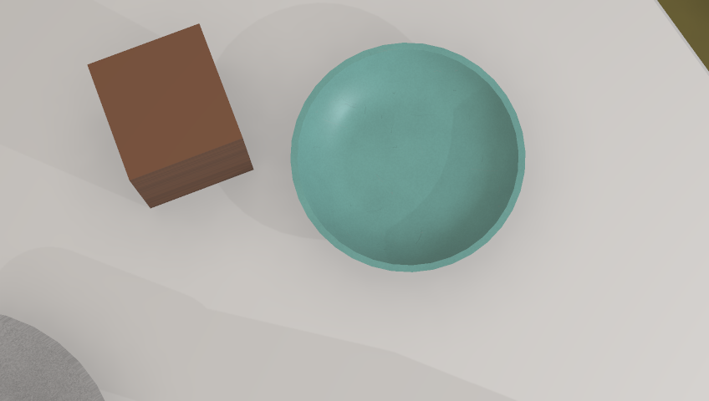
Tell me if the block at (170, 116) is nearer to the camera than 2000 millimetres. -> yes
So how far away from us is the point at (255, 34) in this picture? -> approx. 706 millimetres
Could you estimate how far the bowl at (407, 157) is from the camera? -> approx. 690 millimetres
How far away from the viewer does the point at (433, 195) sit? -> approx. 687 millimetres
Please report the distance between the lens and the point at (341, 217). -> approx. 680 millimetres
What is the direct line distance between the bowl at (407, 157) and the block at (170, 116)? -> approx. 114 millimetres
